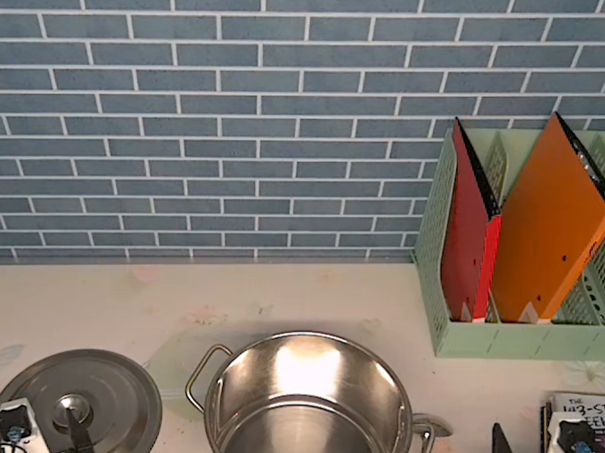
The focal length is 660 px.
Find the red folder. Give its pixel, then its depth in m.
(468, 293), 1.028 m
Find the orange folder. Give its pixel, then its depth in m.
(552, 220), 1.010 m
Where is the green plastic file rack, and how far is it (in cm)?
(603, 314), 115.2 cm
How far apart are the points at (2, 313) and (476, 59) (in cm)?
87.8
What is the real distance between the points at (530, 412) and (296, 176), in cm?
54.1
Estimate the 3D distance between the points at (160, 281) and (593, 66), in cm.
78.3
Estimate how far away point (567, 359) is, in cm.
109.8
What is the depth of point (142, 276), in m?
1.213
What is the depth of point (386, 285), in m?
1.219
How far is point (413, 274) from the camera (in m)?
1.228
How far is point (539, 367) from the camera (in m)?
1.082
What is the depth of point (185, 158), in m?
1.089
